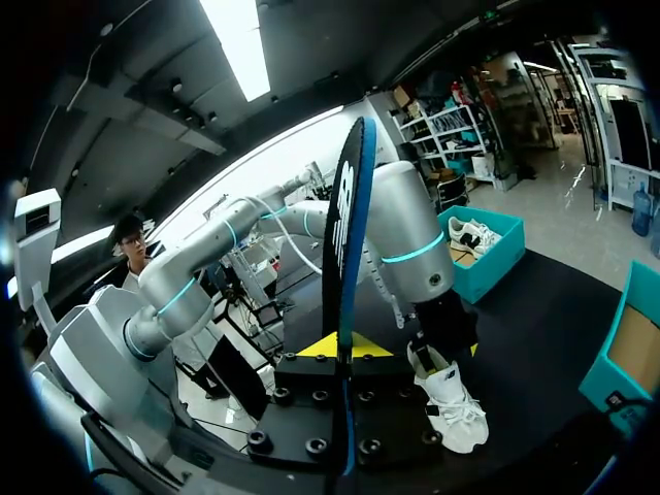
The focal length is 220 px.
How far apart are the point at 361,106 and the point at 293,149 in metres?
1.921

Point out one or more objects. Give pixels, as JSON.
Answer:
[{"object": "insole", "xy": [345, 249]}]

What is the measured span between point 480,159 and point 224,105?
14.707 ft

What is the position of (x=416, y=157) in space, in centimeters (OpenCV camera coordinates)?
(154.0, -213.7, 429.4)

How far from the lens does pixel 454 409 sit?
28.0 cm

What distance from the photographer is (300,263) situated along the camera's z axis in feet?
5.445

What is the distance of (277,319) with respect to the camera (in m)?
1.920

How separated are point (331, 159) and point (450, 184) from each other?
3.500 meters

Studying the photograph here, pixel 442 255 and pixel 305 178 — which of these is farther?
pixel 305 178

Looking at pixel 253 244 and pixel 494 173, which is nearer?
pixel 494 173

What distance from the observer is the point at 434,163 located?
169.12 inches

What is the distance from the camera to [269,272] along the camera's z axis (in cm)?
276.2

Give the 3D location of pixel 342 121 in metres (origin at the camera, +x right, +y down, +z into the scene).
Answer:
(-0.084, -3.020, 4.281)

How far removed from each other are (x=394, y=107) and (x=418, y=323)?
17.485ft

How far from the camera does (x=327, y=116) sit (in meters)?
4.169

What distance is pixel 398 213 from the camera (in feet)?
0.830

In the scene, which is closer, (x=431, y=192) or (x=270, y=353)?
(x=270, y=353)

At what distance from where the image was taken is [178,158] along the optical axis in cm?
334.7
